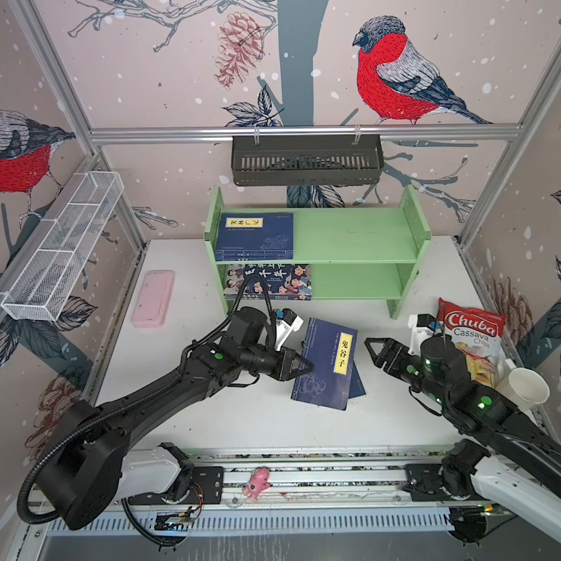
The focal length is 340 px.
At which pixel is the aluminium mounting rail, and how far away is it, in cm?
(367, 480), 76.0 cm
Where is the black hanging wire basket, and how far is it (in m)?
(268, 161), 1.077 m
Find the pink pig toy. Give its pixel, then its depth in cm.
(259, 482), 73.3 cm
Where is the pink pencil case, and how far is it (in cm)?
(156, 288), 107.1 cm
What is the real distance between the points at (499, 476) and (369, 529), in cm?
28.3
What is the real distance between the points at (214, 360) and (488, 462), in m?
0.546
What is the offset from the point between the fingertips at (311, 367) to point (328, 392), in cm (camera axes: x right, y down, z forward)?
3.6, 5.2, -1.1
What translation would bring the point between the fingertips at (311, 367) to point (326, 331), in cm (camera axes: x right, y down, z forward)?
3.4, -7.9, 0.9
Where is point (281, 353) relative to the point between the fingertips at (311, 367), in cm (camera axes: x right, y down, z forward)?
-6.8, -4.9, -6.6
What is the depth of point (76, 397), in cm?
89.9
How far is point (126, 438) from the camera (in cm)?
43.1
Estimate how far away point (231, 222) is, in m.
0.857
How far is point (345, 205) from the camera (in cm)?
117.8
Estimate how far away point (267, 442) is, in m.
0.816
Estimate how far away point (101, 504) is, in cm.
42.9
